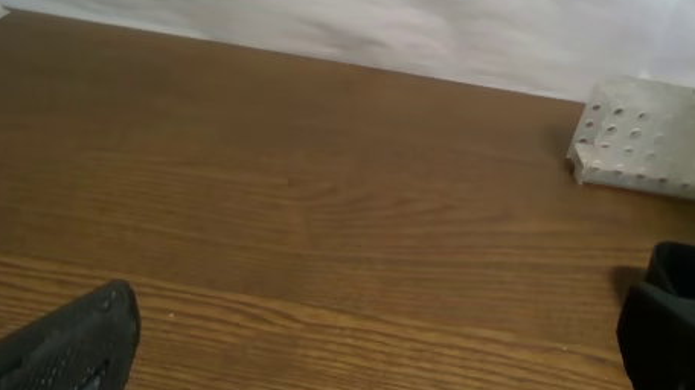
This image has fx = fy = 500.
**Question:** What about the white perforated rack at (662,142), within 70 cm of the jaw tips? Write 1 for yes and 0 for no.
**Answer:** 1

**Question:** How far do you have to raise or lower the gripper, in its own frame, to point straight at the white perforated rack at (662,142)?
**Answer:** down: 13.6 cm

